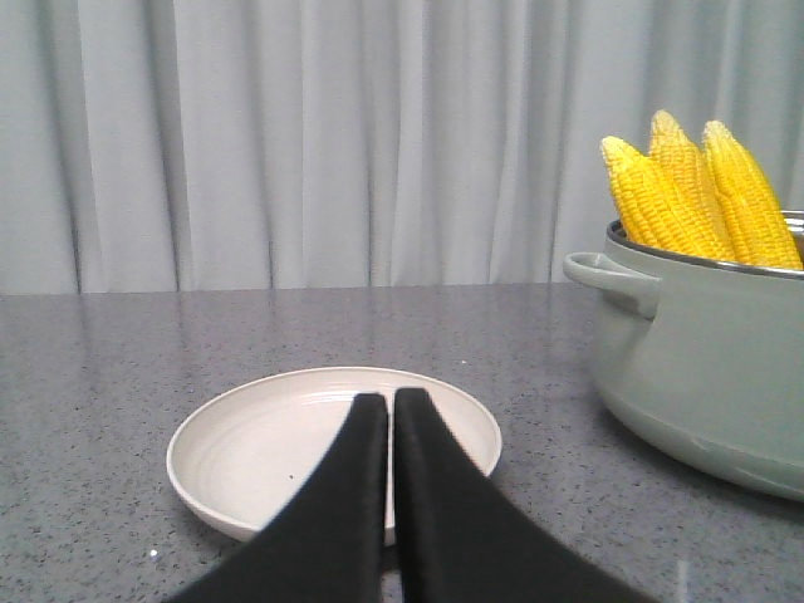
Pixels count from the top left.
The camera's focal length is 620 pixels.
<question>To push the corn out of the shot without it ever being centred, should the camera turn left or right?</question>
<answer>Left.</answer>
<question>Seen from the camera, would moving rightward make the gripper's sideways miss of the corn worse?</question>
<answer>No.</answer>
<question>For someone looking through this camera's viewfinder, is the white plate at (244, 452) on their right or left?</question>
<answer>Left.</answer>
